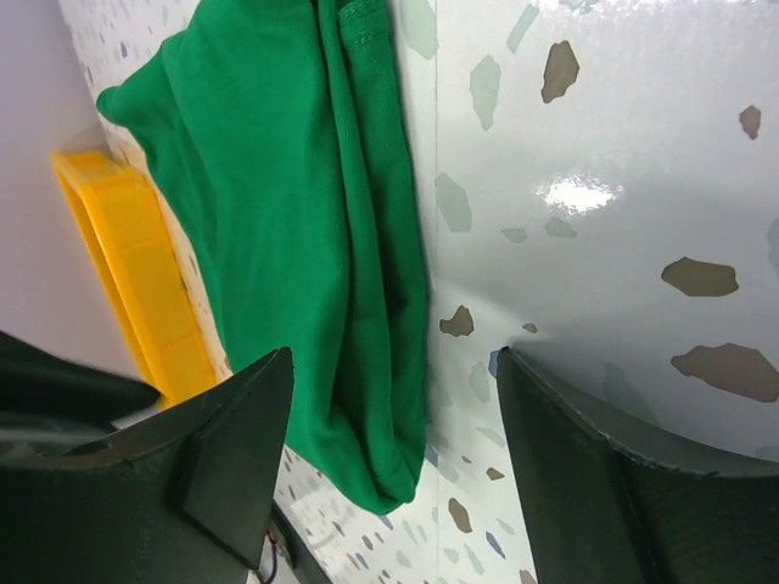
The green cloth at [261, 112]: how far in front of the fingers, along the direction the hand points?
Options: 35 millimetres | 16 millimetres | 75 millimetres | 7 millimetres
75 millimetres
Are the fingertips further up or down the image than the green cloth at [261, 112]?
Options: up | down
down
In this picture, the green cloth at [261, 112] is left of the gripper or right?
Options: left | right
left
